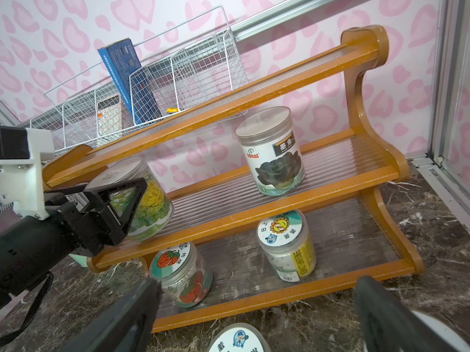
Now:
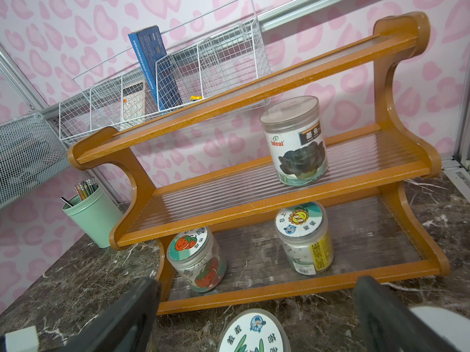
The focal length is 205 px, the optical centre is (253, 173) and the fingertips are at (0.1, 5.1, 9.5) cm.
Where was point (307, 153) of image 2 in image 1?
[282, 163]
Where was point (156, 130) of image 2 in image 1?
[128, 149]
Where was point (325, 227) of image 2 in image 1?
[305, 234]
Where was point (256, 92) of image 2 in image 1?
[227, 107]
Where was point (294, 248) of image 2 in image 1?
[276, 257]
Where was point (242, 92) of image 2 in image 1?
[216, 106]
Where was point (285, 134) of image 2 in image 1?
[260, 147]
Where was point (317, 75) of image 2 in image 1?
[286, 89]
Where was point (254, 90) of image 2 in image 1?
[225, 105]
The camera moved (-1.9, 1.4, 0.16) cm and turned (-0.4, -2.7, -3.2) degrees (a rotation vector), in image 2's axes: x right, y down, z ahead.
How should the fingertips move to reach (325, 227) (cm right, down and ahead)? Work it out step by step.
In image 1: (305, 234)
Lens distortion: small
Corrected for the turn = (305, 234) rotated by (0.4, 2.7, 3.2) degrees = (312, 236)
Shift in x = 312 - 325 = -13 px
Pixels from centre = 312 - 253 = 59 px
Depth = (focal length * move right - pixels from centre * move ahead) / shift = (205 * (-1.9) - 59 * 0.16) / (-13) = (-389.5 - 9.44) / (-13) = -398.94 / (-13) = 30.7 cm
Right of the camera: about 10.7 cm
Down from the camera: about 7.7 cm
From the fingertips = (right, down, depth) - fingertips = (10.7, 7.7, 30.7) - (0.1, 5.1, 9.5) = (10.6, 2.6, 21.2) cm
Between the fingers? no
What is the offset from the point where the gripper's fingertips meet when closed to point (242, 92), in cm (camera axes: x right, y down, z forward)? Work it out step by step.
In image 1: (216, 106)
Lens distortion: small, but non-square pixels can throw off triangulation
Depth by eye: about 29.8 cm
Right of the camera: about -1.6 cm
Down from the camera: about -10.9 cm
From the fingertips = (right, down, depth) - fingertips = (-1.6, -10.9, 29.8) - (0.1, 5.1, 9.5) = (-1.7, -16.0, 20.3) cm
Between the fingers? no
